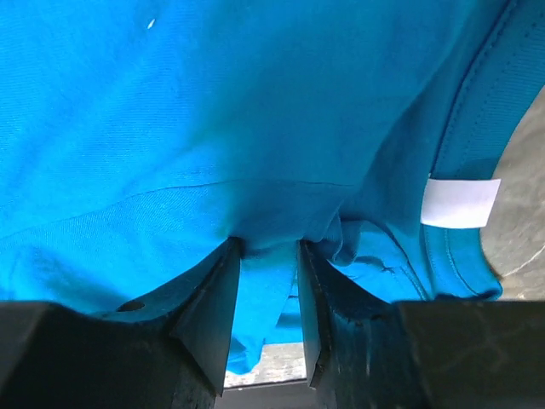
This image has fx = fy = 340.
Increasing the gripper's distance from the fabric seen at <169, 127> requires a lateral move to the right.
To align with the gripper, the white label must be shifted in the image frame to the left.
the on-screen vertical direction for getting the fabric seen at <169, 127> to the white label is down
